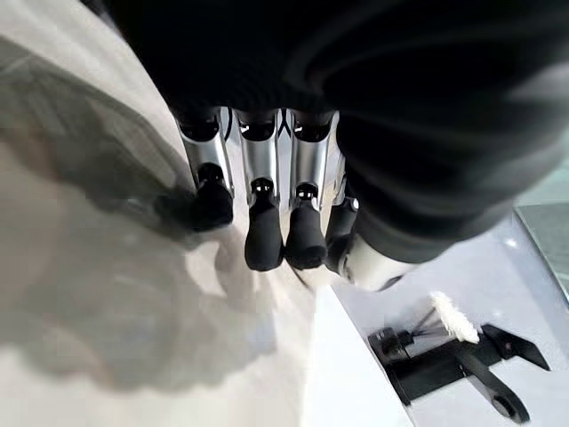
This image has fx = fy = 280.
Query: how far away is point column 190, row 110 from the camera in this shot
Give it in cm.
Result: 8.1
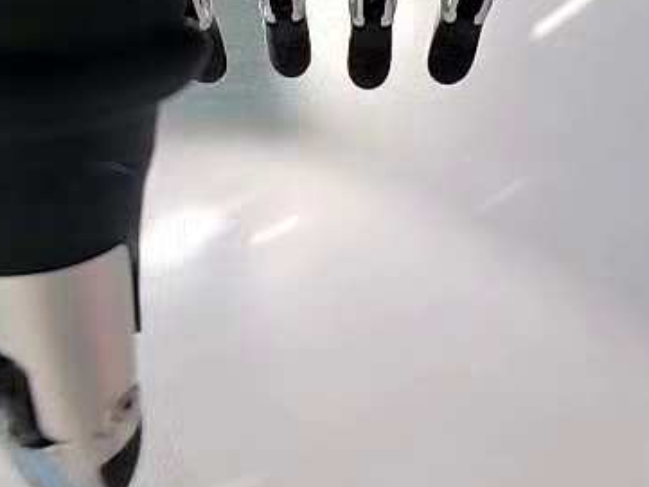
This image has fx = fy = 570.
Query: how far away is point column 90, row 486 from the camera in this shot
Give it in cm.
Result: 10.0
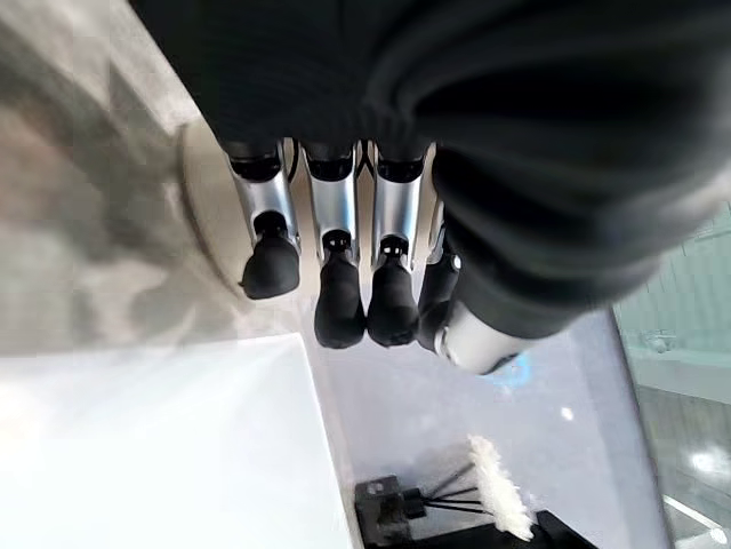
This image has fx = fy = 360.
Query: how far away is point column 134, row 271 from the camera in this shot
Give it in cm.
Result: 10.1
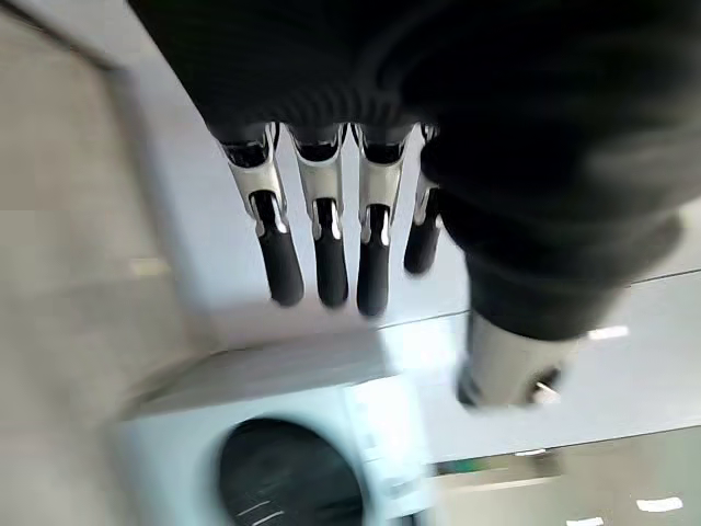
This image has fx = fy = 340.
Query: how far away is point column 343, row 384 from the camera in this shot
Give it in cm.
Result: 77.3
